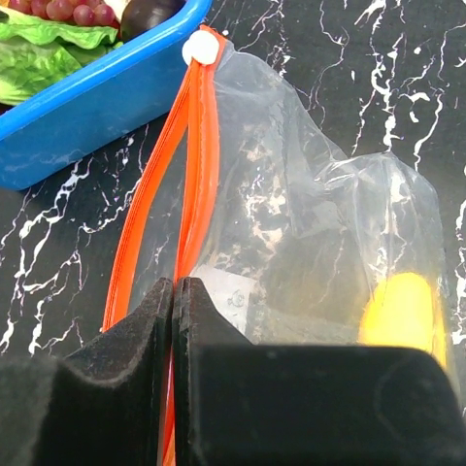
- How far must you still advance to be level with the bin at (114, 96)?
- 9.6 inches
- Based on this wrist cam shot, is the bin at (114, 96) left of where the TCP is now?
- yes
